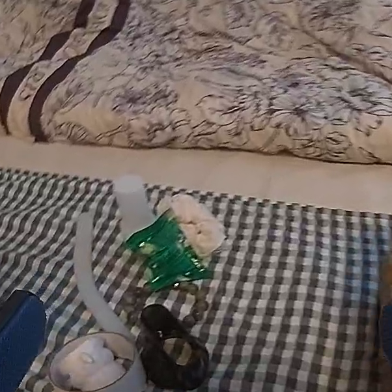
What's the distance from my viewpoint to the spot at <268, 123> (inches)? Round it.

Approx. 23 inches.

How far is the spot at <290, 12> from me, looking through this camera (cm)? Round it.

Approx. 78 centimetres.

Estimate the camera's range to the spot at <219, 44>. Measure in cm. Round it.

Approx. 80 centimetres.

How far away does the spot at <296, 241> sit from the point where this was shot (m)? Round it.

Approx. 0.46 metres.

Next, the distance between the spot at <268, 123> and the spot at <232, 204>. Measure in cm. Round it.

Approx. 15 centimetres.

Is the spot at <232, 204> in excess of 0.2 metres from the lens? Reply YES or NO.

YES.

